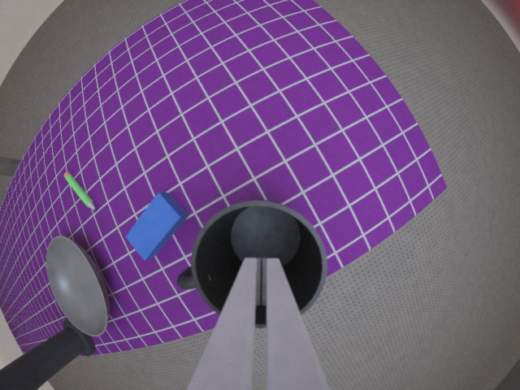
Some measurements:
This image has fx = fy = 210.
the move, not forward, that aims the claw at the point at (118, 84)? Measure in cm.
23.7 to the left / 15.3 up

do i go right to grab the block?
No.

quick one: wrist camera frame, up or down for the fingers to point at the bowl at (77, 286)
down

